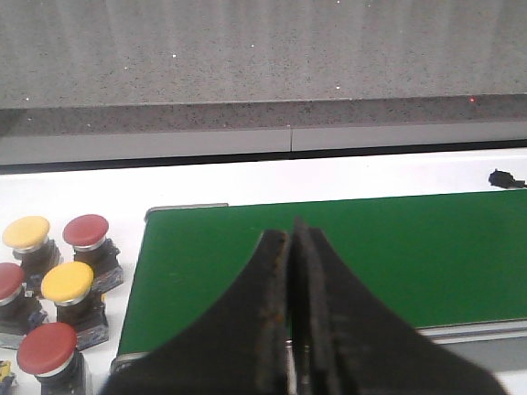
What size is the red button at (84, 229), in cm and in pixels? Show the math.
Actual span ≈ 3.7 cm
Opposite edges: (64, 229), (107, 229)
Span in pixels = 107 − 64 = 43 px
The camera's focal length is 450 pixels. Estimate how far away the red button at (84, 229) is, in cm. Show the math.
Depth = focal length × actual span ÷ span in pixels = 450 × 3.7 ÷ 43 = 38.7 cm
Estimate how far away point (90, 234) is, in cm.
40.5
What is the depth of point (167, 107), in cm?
56.1
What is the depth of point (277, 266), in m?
0.097
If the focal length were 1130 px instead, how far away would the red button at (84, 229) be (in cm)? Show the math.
Depth = focal length × actual span ÷ span in pixels = 1130 × 3.7 ÷ 43 = 97.2 cm
